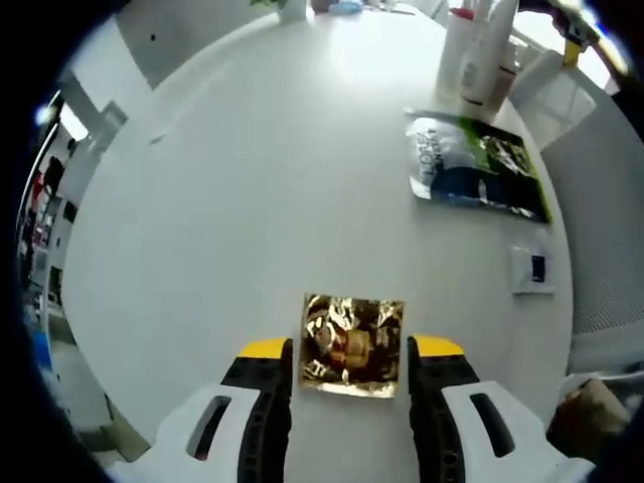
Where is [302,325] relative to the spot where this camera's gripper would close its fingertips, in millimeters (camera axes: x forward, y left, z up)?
(4, 23, 1)

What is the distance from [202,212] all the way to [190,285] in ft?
0.218

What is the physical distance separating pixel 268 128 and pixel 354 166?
0.363ft

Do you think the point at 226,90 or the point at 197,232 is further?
the point at 226,90

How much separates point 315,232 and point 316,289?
0.129ft

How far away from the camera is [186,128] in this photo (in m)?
0.221

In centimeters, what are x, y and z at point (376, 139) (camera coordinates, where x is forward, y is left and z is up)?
(17.2, -3.1, 9.7)

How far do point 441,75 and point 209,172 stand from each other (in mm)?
283

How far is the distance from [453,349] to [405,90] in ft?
0.877

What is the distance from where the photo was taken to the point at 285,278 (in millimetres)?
140

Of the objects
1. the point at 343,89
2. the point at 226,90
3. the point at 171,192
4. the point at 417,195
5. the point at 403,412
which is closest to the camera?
the point at 403,412

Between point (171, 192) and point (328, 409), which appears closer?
point (328, 409)

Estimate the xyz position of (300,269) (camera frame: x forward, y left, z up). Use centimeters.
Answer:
(14.1, 2.8, -1.4)

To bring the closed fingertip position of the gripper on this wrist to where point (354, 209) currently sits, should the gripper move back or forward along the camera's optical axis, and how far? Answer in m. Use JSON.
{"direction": "forward", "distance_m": 0.027}

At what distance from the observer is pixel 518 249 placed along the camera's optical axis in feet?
0.431

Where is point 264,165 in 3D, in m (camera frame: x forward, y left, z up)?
(0.173, 0.070, 0.074)

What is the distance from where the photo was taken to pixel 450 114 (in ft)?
0.592

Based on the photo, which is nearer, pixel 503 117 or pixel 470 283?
pixel 470 283

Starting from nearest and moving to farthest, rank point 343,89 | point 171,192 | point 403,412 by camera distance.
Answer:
point 403,412 → point 171,192 → point 343,89

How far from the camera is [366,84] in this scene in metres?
0.207

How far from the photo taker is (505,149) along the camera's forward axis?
0.161m

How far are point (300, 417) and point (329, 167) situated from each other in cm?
18.9

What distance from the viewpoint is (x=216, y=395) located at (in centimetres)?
5.1

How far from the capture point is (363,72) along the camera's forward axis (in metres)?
0.219

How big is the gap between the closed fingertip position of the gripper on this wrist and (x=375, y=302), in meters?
0.029

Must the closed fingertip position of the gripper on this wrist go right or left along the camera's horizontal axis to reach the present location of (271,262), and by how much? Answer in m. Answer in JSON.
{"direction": "left", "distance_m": 0.047}

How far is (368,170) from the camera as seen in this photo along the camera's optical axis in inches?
6.36
